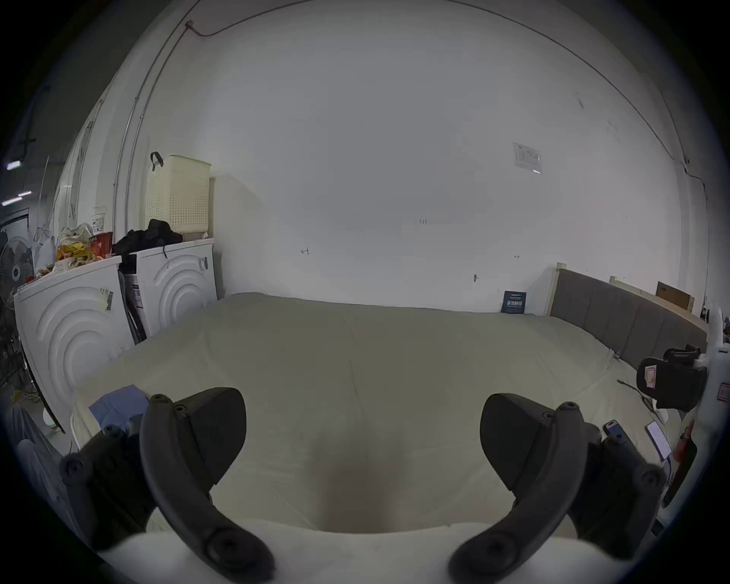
Depth to the spot at pixel x=232, y=374, please. In inches, please. -> 19in
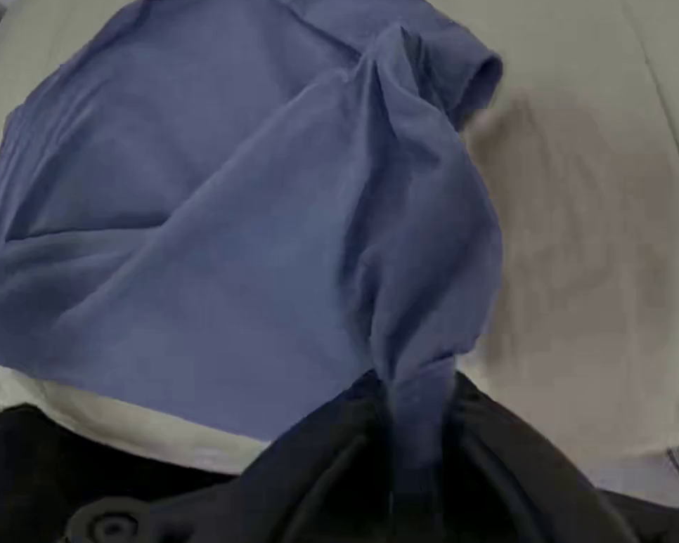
Depth to the spot at pixel x=275, y=54, please. In inches, please. -> 8in
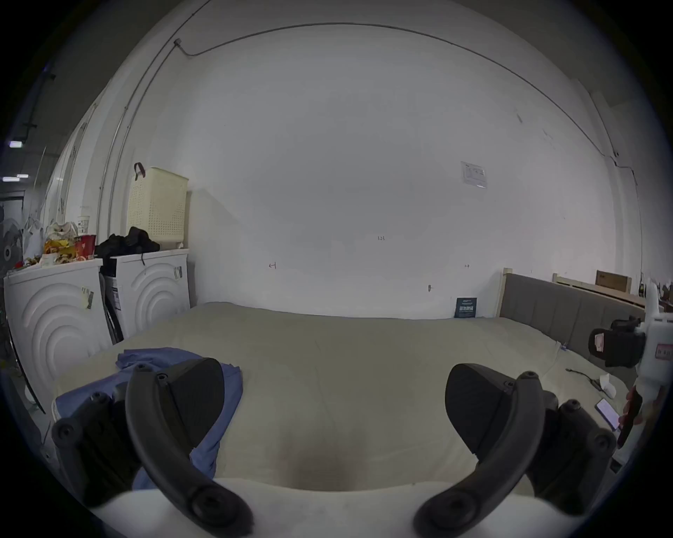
Depth to the spot at pixel x=455, y=167, please. In inches, please. -> 42in
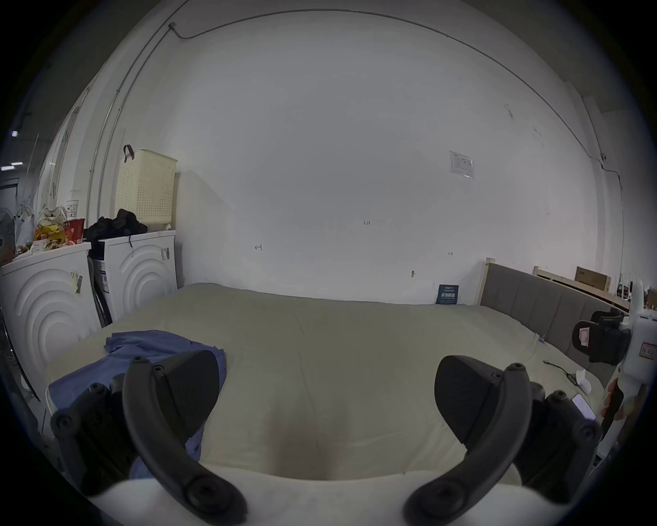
Depth to the spot at pixel x=191, y=132, please. In inches, please. -> 39in
